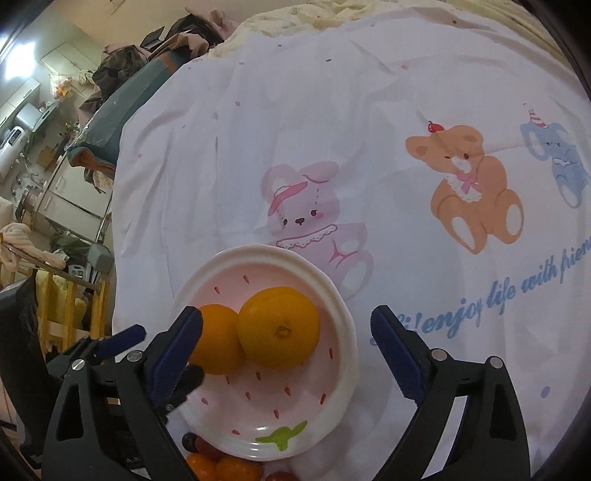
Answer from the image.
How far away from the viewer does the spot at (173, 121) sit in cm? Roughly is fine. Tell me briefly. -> 39 cm or so.
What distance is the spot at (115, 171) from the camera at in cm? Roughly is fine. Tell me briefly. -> Close to 35 cm.
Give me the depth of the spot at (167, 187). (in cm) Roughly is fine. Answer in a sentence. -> I'd say 32 cm.
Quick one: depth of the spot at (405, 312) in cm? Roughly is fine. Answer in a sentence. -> I'd say 15 cm.
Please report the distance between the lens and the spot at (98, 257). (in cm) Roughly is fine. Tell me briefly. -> Estimated at 135 cm.
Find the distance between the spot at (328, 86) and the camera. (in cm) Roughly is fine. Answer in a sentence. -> Its depth is about 26 cm.
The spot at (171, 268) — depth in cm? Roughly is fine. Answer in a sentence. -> That's 26 cm.
